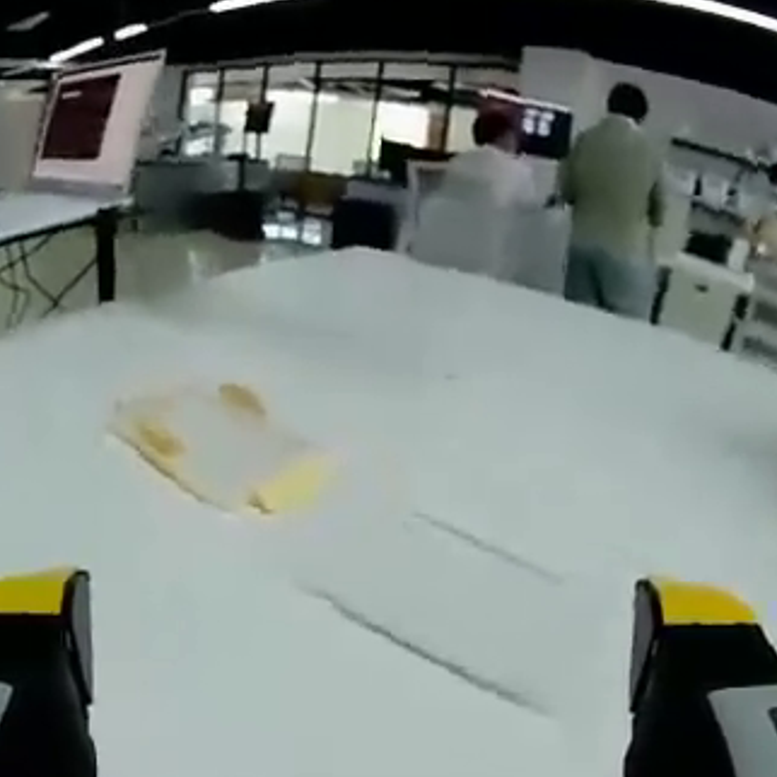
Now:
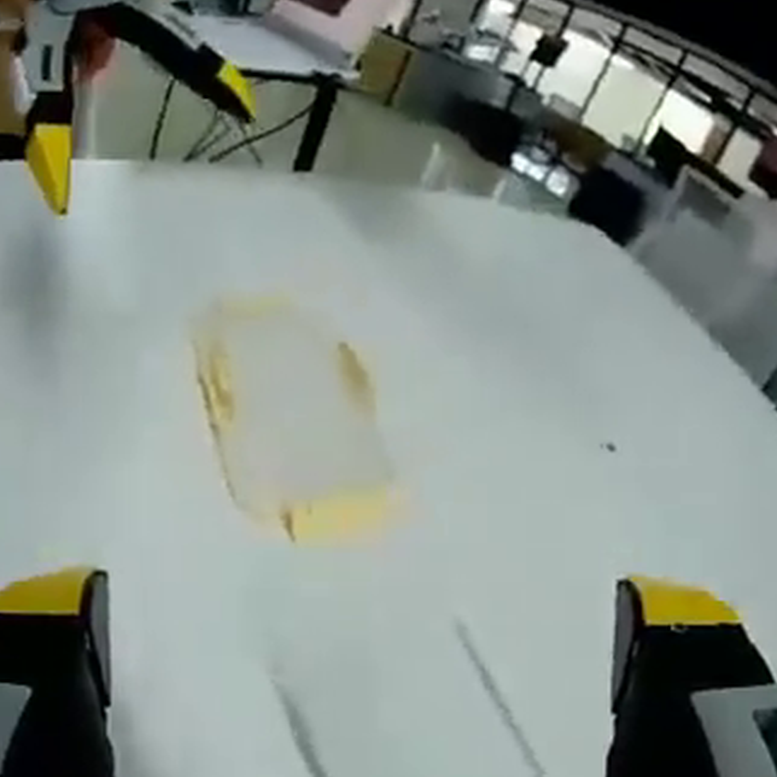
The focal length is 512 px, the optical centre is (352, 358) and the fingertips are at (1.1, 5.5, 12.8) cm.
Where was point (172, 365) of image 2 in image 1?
[108, 449]
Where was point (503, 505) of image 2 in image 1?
[402, 437]
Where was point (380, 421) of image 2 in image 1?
[281, 423]
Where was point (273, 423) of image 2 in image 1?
[211, 448]
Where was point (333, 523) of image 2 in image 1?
[296, 492]
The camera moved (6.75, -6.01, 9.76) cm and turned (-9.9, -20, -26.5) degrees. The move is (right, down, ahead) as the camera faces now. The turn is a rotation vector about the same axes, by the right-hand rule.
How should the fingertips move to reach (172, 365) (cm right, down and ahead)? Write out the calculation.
Match in image 1: (108, 449)
Lens distortion: too large to triangulate
Depth by eye ≈ 33.2 cm
Right of the camera ≈ -12.2 cm
Down from the camera ≈ 0.5 cm
Offset = (right, down, depth) - fingertips = (-12.2, 0.5, 33.2) - (1.1, 5.5, 12.8) = (-13.3, -5.0, 20.4) cm
Between the fingers? no
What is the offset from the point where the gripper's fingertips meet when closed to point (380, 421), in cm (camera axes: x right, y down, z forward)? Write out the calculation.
Match in image 1: (281, 423)
Lens distortion: small
With the camera's turn undone = (281, 423) rotated by (9.9, 20, 26.5) degrees = (454, 339)
Parallax in y = 339 - 421 = -82 px
Pixels from centre = 339 - 358 = -19 px
Depth = (focal length * move down - pixels from centre * move ahead) / parallax = (512 * (-6.01) - (-19) * 9.76) / (-82) = (-3077.12 - (-185.44)) / (-82) = -2891.68 / (-82) = 35.3 cm
Right of the camera = (x - centre x) * depth / focal length = (380 - 352) * 35.3 / 512 = 1.9 cm
Down from the camera = (y - centre y) * depth / focal length = (421 - 358) * 35.3 / 512 = 4.3 cm
Offset = (right, down, depth) - fingertips = (1.9, 4.3, 35.3) - (1.1, 5.5, 12.8) = (0.8, -1.2, 22.5) cm
Between the fingers? no
